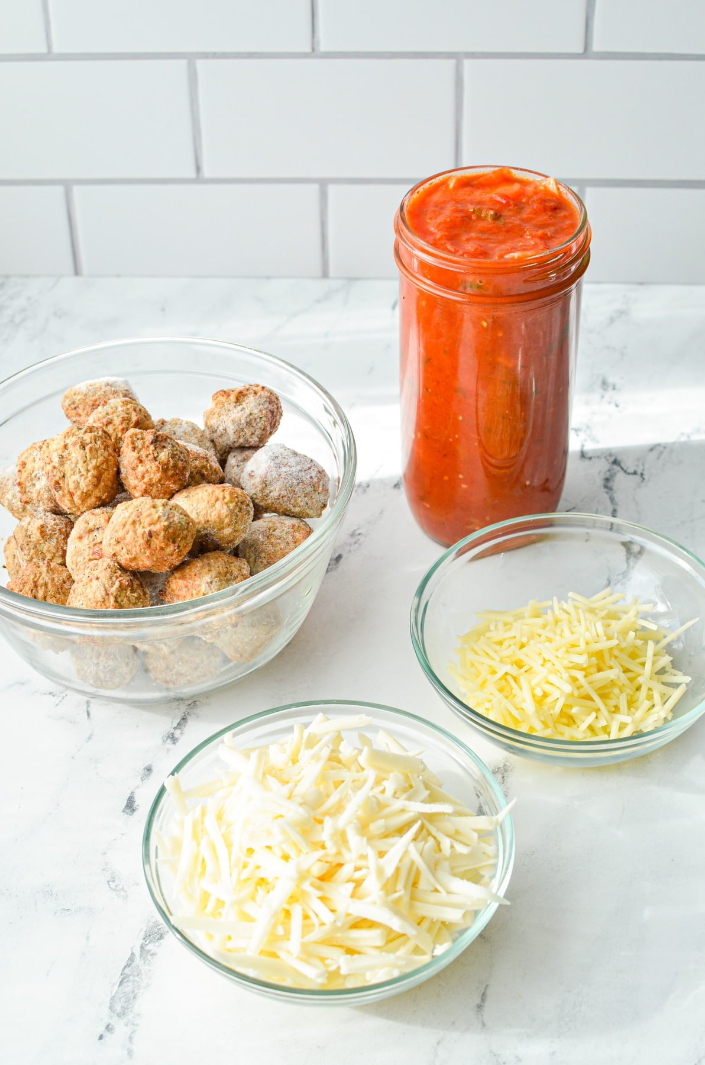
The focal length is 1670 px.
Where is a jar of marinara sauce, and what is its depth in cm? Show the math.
Pixel: (487, 342)
Opposite edges: (477, 527), (496, 170)
Size in pixels = √((496 − 477)² + (527 − 170)²) = 358 px
Actual size ≈ 16.0 cm
Depth = focal length × actual size / size in pixels = 1670 × 16.0 / 358 = 74.6 cm
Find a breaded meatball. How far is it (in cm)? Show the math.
Pixel: (149, 535)
Opposite edges: (103, 541), (196, 527)
Size in pixels = √((196 − 103)² + (541 − 527)²) = 94 px
Actual size ≈ 3.8 cm
Depth = focal length × actual size / size in pixels = 1670 × 3.8 / 94 = 67.5 cm
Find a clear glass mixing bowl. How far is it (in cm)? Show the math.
Pixel: (413, 738)
Opposite edges: (142, 853), (506, 805)
Size in pixels = √((506 − 142)² + (853 − 805)²) = 367 px
Actual size ≈ 15.0 cm
Depth = focal length × actual size / size in pixels = 1670 × 15.0 / 367 = 68.3 cm
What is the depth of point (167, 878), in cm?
64.4
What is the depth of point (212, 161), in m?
0.98
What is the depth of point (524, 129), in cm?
94.2
